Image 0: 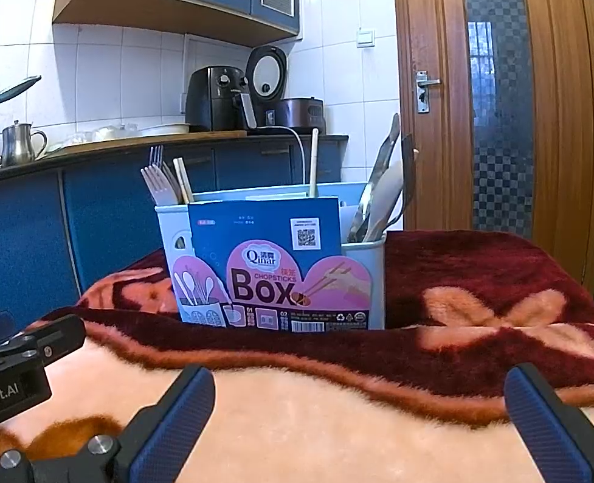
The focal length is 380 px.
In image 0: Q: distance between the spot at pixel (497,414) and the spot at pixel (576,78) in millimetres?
My estimate is 1461 mm.

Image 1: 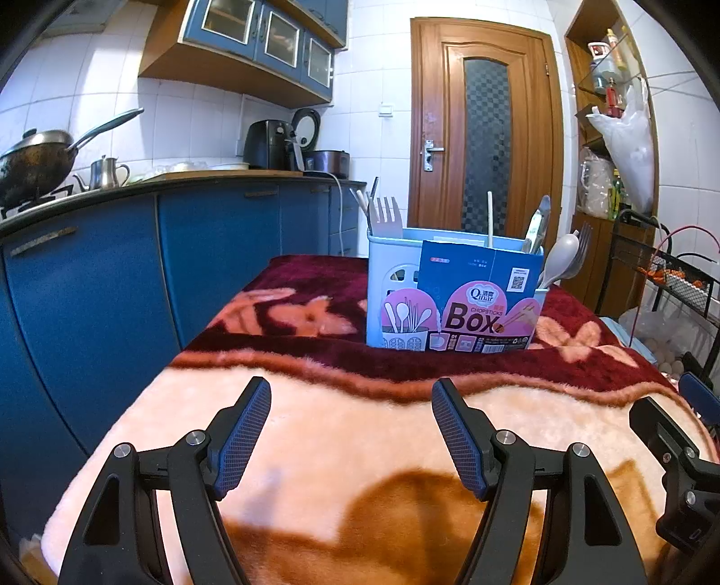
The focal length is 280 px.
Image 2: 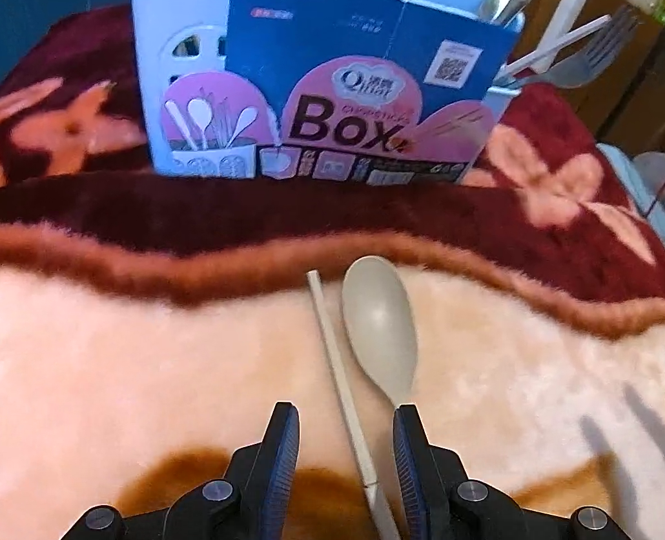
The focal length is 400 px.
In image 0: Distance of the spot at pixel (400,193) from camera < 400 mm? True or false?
true

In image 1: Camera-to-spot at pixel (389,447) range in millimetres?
Somewhere near 156 mm.

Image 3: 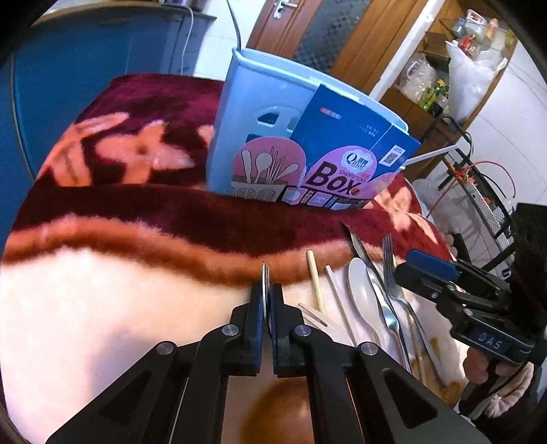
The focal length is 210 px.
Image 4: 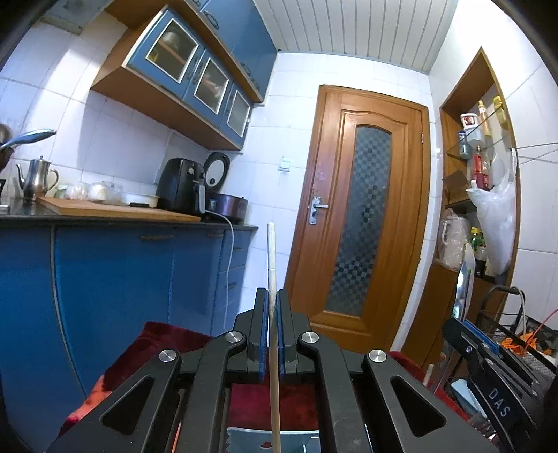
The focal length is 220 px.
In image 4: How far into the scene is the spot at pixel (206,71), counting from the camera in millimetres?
About 846 mm.

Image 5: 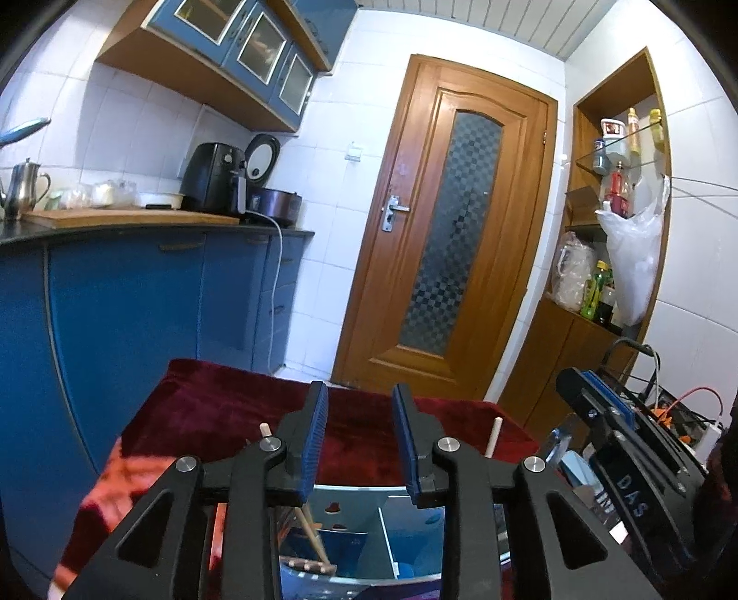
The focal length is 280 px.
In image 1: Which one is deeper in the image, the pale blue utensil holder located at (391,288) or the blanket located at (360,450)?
The pale blue utensil holder is further away.

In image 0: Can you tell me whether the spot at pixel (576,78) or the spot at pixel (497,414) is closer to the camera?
Pretty sure it's the spot at pixel (497,414).

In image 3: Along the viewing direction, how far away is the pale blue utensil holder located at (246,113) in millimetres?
Roughly 110 mm.

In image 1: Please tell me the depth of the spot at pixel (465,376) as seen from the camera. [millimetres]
Close to 215 mm.

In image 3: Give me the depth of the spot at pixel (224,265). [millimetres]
128 mm.

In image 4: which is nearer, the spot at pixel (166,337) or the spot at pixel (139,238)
The closer one is the spot at pixel (166,337).

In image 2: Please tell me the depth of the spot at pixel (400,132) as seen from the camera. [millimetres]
Around 185 mm.

